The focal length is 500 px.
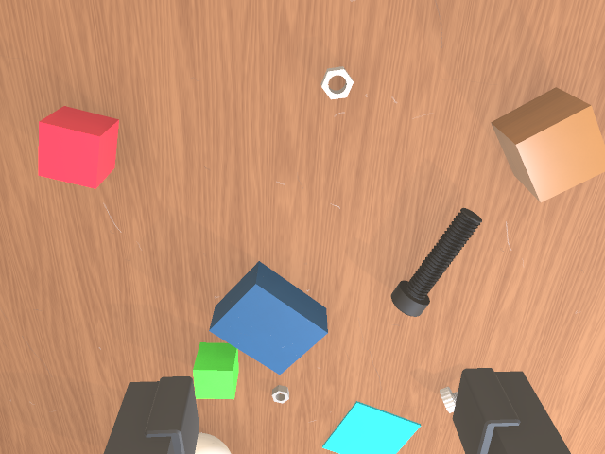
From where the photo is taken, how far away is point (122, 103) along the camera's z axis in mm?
297

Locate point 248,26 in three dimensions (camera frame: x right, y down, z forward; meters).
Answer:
(-0.030, -0.112, 0.276)

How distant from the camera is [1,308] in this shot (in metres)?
0.371

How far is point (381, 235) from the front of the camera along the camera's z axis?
1.116 feet

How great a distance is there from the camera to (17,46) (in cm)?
28.2

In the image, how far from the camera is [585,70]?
28.8cm

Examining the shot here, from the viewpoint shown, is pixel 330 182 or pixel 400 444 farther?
pixel 400 444

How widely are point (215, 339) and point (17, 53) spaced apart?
0.763ft

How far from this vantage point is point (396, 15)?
0.274m

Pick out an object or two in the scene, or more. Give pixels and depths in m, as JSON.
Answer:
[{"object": "cube", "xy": [77, 147], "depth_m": 0.276}, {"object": "bolt", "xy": [435, 265], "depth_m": 0.331}, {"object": "block", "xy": [552, 143], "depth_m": 0.266}, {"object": "nut", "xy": [340, 92], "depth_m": 0.287}]

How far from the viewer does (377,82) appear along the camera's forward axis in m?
0.291

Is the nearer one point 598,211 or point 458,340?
point 598,211

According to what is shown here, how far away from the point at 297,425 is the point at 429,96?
296 mm

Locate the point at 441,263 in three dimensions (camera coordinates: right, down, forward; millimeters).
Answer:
(92, 24, 327)

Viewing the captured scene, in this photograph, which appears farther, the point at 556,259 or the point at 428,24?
the point at 556,259

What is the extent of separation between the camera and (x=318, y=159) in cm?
31.4

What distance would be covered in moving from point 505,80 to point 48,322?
36.0 centimetres

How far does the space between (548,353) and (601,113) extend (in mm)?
193
